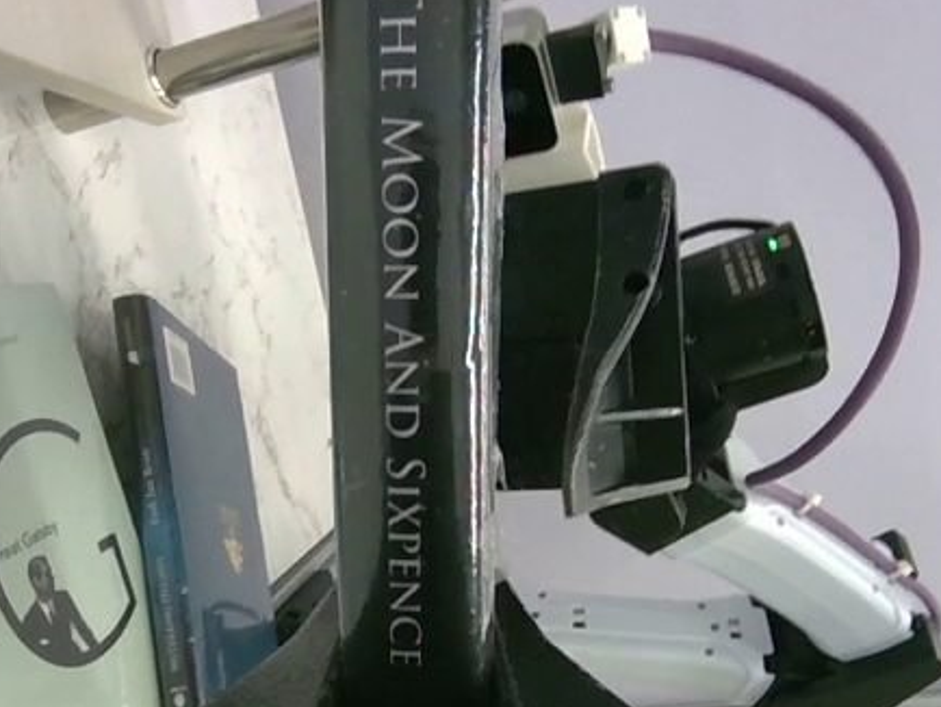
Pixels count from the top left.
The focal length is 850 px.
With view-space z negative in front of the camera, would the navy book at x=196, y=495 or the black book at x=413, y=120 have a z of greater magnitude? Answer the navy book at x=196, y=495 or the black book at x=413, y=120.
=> the navy book
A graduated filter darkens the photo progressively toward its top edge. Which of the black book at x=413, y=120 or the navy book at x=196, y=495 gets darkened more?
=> the black book
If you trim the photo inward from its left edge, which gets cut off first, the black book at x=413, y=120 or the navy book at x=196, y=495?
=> the navy book
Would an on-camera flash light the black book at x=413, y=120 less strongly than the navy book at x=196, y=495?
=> no
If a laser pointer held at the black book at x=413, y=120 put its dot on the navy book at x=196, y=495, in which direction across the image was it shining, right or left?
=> left
